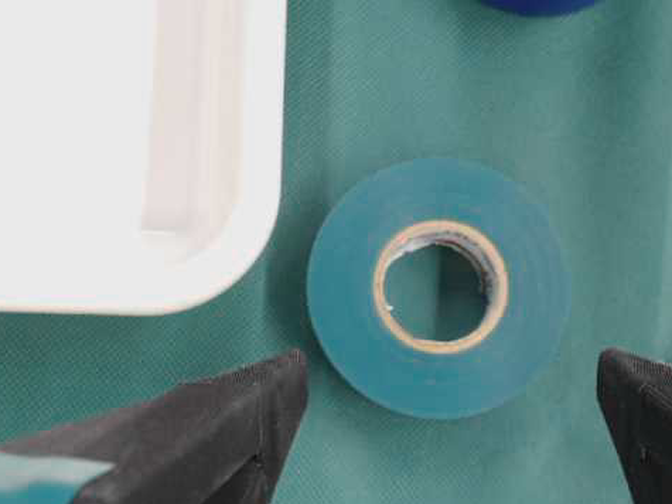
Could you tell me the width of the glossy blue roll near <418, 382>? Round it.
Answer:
7 cm
